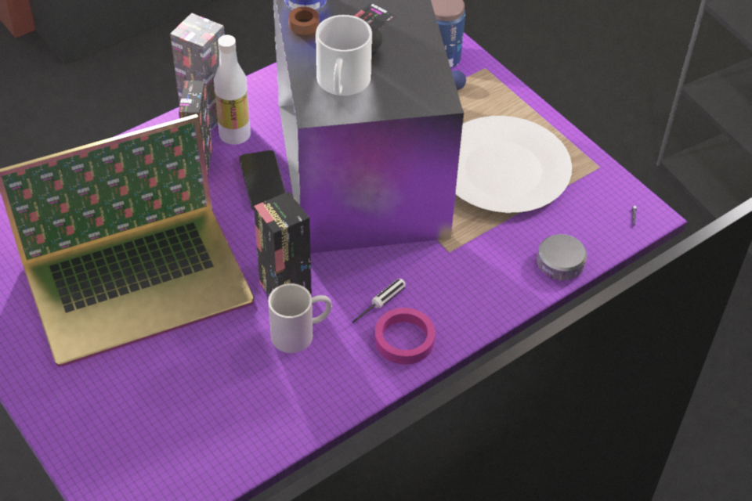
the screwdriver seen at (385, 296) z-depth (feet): 7.1
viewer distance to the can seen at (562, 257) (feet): 7.2
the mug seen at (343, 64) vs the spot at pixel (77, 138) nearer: mug seen at (343, 64)
